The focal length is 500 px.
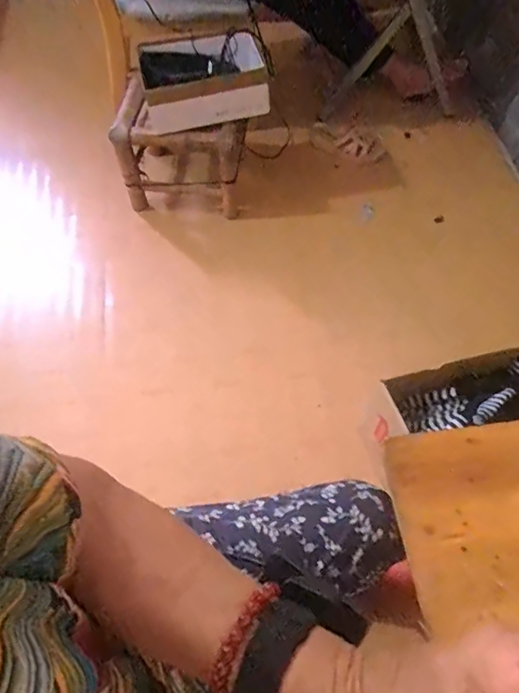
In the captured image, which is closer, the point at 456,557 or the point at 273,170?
the point at 456,557

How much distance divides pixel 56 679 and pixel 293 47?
4.871ft

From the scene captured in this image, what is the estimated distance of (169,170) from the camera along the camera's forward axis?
4.595 feet

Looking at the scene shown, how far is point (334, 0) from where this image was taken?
4.125ft

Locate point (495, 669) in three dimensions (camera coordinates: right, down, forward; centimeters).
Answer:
(10.0, 13.6, 21.2)

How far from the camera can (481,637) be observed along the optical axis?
0.723 ft

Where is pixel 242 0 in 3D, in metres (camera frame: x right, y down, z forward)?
(-0.040, -0.812, 1.180)

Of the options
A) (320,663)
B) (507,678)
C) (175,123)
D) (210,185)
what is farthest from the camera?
(210,185)

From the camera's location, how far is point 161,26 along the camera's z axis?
117.3 cm

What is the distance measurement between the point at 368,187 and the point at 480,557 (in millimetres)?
1095

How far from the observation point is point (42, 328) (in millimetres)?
1242

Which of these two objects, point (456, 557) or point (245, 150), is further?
point (245, 150)

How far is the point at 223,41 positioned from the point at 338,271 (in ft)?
1.899

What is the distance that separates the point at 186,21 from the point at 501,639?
1324 millimetres

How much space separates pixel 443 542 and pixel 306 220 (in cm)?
92.6

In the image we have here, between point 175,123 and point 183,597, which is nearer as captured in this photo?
point 183,597

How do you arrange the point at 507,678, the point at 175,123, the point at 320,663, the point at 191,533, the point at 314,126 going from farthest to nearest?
the point at 314,126
the point at 175,123
the point at 191,533
the point at 320,663
the point at 507,678

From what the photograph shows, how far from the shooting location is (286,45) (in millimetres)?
1335

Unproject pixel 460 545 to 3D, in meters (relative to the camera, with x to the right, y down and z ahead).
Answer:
(0.208, 0.206, 0.520)

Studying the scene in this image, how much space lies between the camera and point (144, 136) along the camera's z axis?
110.6 centimetres

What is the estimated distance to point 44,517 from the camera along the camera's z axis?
24.7 centimetres

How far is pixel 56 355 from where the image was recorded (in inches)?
47.91

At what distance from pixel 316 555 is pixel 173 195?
105.2 centimetres
